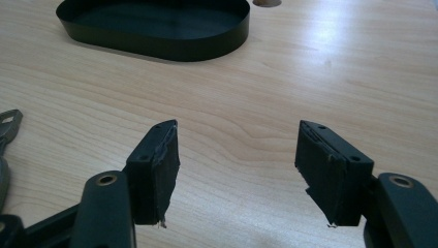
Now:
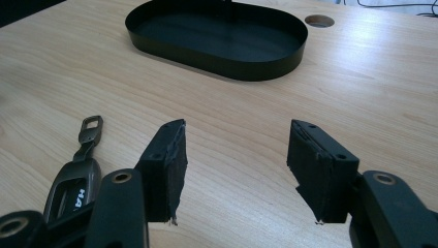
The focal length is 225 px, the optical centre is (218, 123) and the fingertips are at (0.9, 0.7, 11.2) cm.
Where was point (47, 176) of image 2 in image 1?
out of view
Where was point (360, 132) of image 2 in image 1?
[303, 101]
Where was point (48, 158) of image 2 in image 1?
out of view
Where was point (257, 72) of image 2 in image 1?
[200, 51]
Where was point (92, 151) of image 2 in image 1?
[4, 149]
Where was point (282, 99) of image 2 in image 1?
[225, 76]
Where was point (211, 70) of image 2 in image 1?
[151, 54]
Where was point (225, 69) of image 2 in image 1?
[166, 51]
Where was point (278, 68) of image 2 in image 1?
[222, 45]
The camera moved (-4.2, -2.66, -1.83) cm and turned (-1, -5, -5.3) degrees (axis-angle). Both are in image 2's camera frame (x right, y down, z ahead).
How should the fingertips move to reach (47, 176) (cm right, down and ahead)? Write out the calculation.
In image 1: out of view, so can't triangulate
Depth by eye: about 21.7 cm
Right of the camera: about -16.7 cm
Down from the camera: about 5.1 cm
From the fingertips = (right, down, depth) - fingertips = (-16.7, 5.1, 21.7) - (0.9, 0.7, 11.2) = (-17.6, 4.4, 10.5) cm
Between the fingers? no
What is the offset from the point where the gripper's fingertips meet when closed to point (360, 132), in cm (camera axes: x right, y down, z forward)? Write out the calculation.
In image 1: (303, 101)
Lens distortion: small
Corrected for the turn = (303, 101) rotated by (1, 5, 5.3) degrees = (328, 105)
Shift in x = 328 - 360 = -32 px
Pixels from centre = 328 - 218 = 110 px
Depth = (focal length * move right - pixels from centre * move ahead) / shift = (225 * (-4.2) - 110 * (-1.83)) / (-32) = (-945 - (-201.3)) / (-32) = -743.7 / (-32) = 23.2 cm
Right of the camera = (x - centre x) * depth / focal length = (360 - 218) * 23.2 / 225 = 14.6 cm
Down from the camera = (y - centre y) * depth / focal length = (132 - 123) * 23.2 / 225 = 0.9 cm
From the fingertips = (right, down, depth) - fingertips = (14.6, 0.9, 23.2) - (0.9, 0.7, 11.2) = (13.7, 0.2, 12.0) cm
Between the fingers? no
